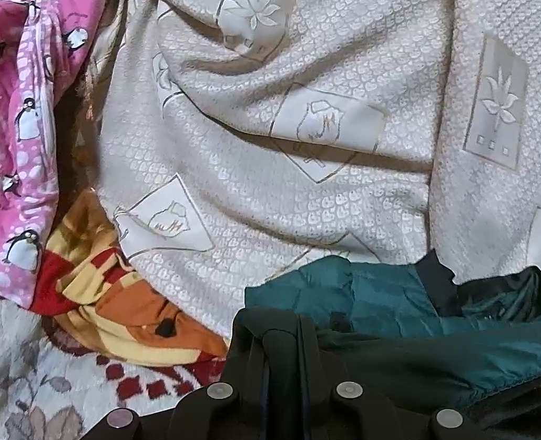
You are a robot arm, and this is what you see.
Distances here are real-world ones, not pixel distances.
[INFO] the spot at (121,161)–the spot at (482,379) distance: 462 mm.
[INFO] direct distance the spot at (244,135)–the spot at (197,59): 107 mm.
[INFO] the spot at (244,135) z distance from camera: 375 mm.
